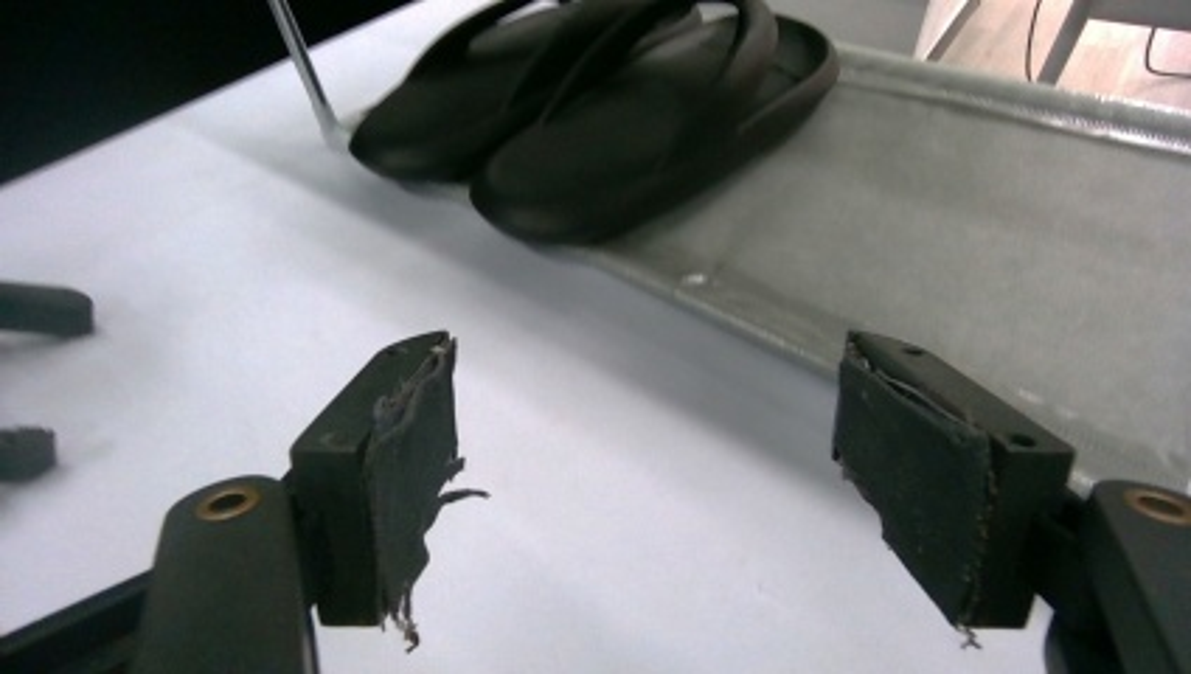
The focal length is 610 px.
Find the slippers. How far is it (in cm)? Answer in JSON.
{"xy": [605, 113], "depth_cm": 33.1}
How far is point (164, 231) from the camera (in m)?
0.352
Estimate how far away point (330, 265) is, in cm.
31.6
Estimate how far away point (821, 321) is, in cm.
25.4
